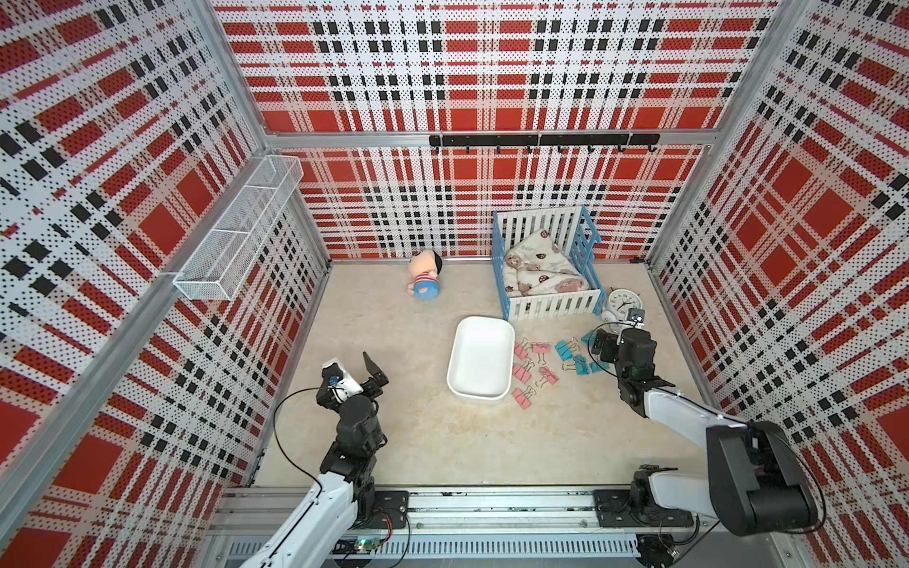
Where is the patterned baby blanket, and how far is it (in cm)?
(535, 266), 119.2 cm
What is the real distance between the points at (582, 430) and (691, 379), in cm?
35.7
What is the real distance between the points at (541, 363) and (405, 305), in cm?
46.1
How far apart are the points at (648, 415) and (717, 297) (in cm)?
52.3
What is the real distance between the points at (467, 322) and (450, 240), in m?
0.38
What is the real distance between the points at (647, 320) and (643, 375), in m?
0.42
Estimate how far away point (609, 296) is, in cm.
106.3
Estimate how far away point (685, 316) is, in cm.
110.0
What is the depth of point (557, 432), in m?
0.86
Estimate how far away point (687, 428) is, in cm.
53.6
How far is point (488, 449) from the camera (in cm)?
83.4
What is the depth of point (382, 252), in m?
1.27
